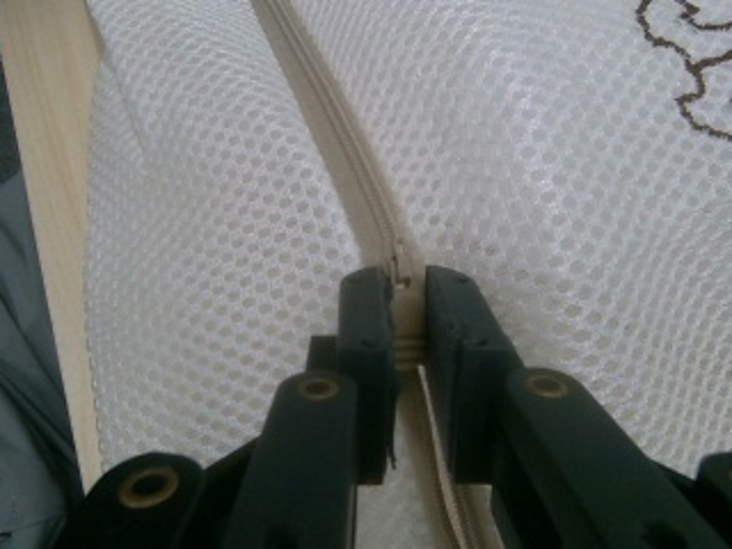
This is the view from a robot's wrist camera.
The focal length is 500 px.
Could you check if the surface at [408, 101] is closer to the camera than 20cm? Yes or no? Yes
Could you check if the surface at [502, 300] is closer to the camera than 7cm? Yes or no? No
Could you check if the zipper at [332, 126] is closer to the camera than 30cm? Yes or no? Yes
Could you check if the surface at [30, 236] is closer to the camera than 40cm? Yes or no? Yes
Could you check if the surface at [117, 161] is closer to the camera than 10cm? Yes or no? No
